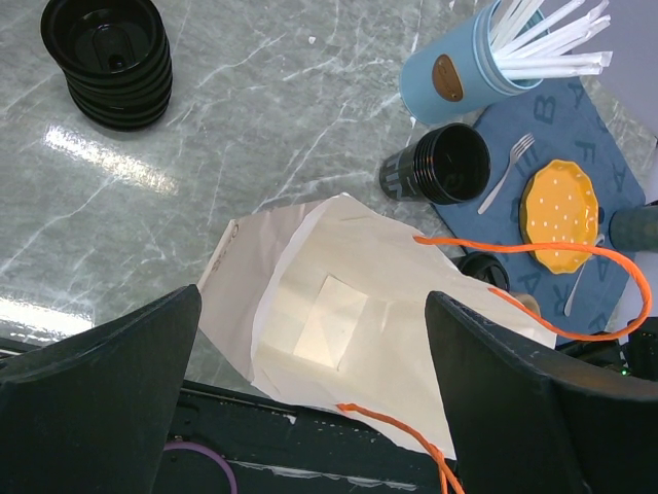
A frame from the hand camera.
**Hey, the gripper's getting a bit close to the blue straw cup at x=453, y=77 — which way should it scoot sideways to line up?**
right

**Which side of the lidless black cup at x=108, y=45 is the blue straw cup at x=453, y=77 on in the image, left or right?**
right

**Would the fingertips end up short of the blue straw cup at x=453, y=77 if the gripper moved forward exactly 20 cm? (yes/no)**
Yes.

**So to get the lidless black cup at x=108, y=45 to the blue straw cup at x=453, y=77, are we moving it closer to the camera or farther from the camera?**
farther

